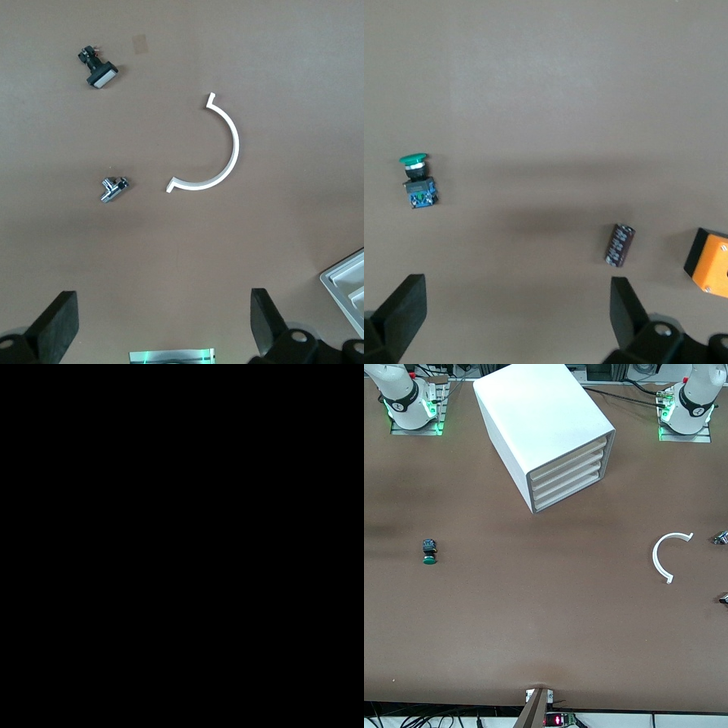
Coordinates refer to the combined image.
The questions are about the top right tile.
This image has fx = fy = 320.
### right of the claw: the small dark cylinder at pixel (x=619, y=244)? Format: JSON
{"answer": true}

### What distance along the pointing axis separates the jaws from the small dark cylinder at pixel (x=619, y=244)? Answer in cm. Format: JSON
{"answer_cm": 30.7}

